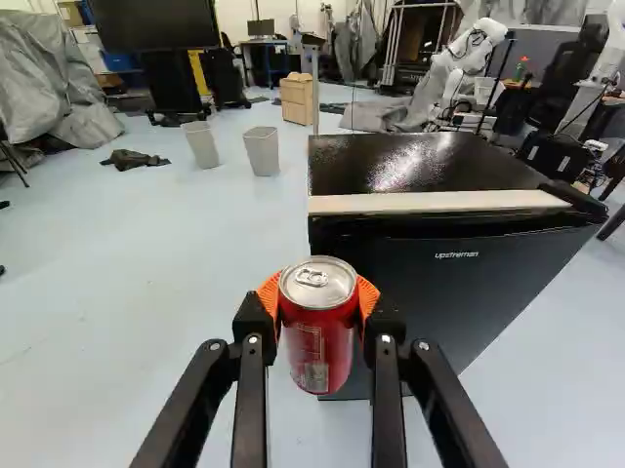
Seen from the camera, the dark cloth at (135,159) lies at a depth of 2.4 metres.
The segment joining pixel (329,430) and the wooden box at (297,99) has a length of 3.7 metres.
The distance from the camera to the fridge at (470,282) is 0.4 metres.
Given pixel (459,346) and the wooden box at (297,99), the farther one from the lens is the wooden box at (297,99).
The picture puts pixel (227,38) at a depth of 5.4 metres.
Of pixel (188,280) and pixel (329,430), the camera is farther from pixel (188,280).
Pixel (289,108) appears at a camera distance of 3.5 metres.
